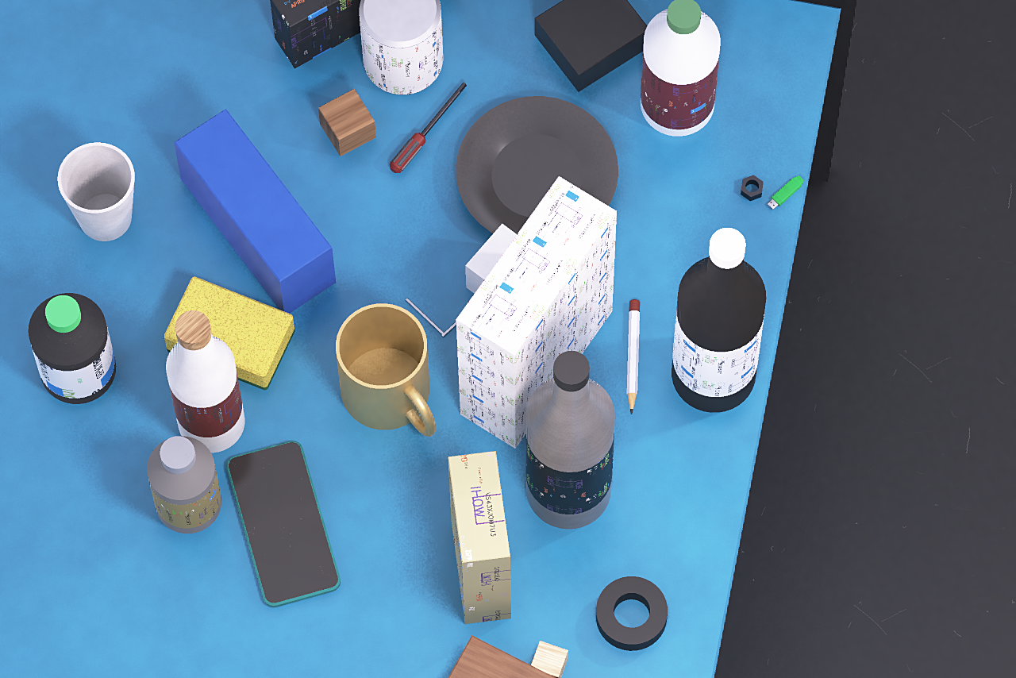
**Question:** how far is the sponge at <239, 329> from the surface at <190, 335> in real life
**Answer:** The 3D distance between the surface at <190, 335> and the sponge at <239, 329> comes to 0.21 metres.

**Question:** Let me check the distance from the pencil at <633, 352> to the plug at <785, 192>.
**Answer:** A string stretched from the pencil at <633, 352> to the plug at <785, 192> would measure 0.21 metres.

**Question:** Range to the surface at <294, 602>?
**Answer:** From the viewpoint of this photo, the surface at <294, 602> is 3.83 metres away.

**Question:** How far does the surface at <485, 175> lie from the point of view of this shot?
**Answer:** The range from the camera to the surface at <485, 175> is 3.97 metres.

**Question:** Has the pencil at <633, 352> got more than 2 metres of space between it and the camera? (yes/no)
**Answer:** yes

